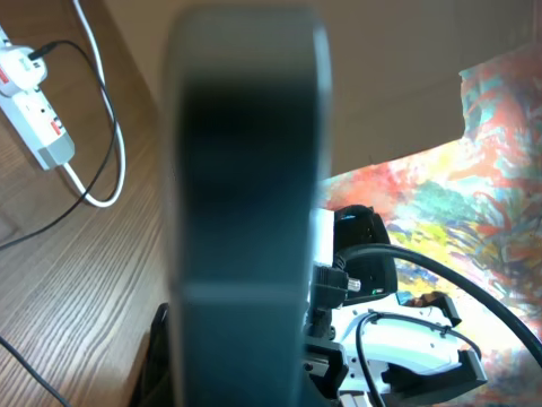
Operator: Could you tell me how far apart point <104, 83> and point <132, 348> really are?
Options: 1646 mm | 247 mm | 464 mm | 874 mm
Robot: 464 mm
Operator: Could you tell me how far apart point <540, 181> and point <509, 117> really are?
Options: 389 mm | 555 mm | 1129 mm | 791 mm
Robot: 555 mm
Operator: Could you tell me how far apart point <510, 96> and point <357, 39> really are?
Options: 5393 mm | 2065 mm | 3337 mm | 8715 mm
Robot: 2065 mm
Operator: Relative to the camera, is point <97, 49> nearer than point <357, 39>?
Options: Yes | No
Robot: Yes
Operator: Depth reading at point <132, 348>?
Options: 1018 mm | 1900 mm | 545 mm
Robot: 545 mm
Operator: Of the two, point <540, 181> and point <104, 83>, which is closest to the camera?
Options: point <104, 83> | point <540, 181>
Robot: point <104, 83>
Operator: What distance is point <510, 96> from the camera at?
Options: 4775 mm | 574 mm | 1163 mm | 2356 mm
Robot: 2356 mm
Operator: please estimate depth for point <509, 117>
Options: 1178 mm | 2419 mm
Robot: 2419 mm
